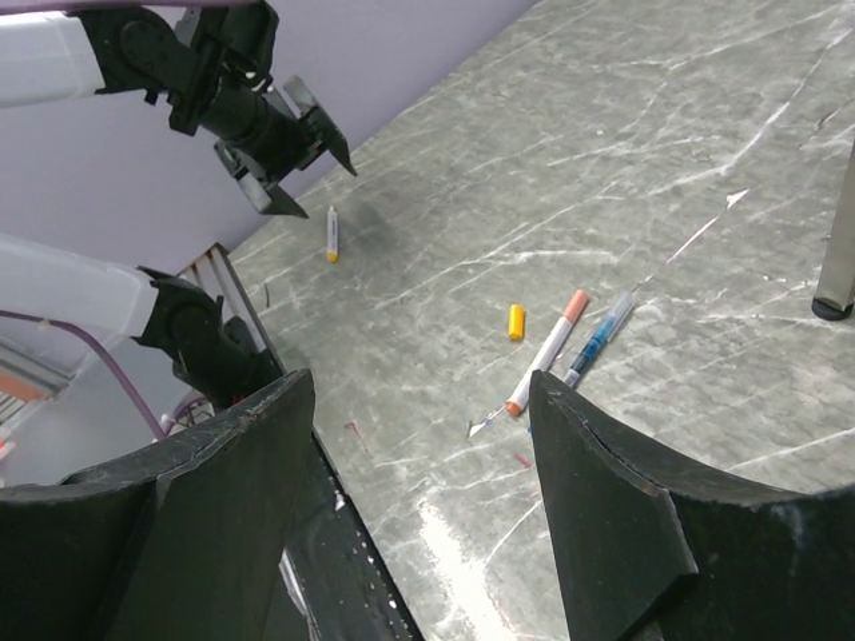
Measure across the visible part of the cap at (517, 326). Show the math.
Physical size ~ 3.4 cm
Endpoints: (517, 305), (517, 342)
Size in the image = 342 - 305 = 37 px
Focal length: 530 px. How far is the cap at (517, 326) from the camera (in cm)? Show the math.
Distance from the camera = focal length * physical size / size in the image = 530 * 3.4 / 37 = 48.7 cm
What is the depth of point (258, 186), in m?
0.573
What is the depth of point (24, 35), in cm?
35.7
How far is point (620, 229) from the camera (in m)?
0.484
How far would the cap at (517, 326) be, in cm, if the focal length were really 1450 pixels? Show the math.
Distance from the camera = focal length * physical size / size in the image = 1450 * 3.4 / 37 = 133.2 cm
